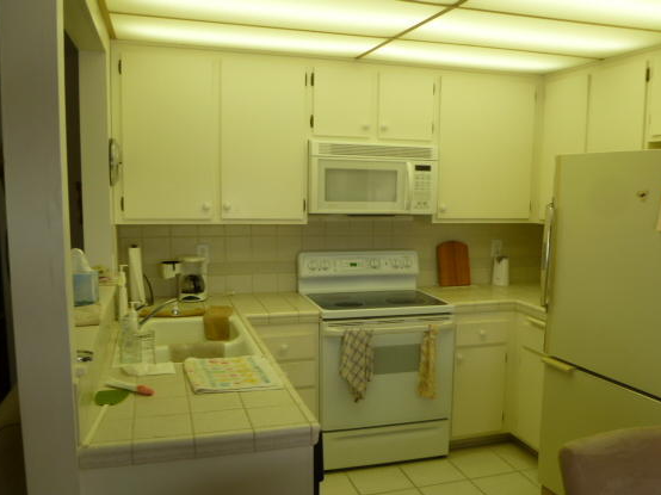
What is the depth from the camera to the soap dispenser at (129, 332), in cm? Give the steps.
Edge pixels: (129, 307), (129, 363)
True size across the line of sight ≈ 20.2 cm
Apparent size = 363 - 307 = 56 px
Focal length ≈ 620 px
Distance from the camera = focal length · true size / apparent size = 620 · 20.2 / 56 = 223.6 cm
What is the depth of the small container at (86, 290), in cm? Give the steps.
Edge pixels: (85, 271), (85, 305)
True size across the line of sight ≈ 13.3 cm
Apparent size = 305 - 271 = 34 px
Distance from the camera = focal length · true size / apparent size = 620 · 13.3 / 34 = 242.5 cm
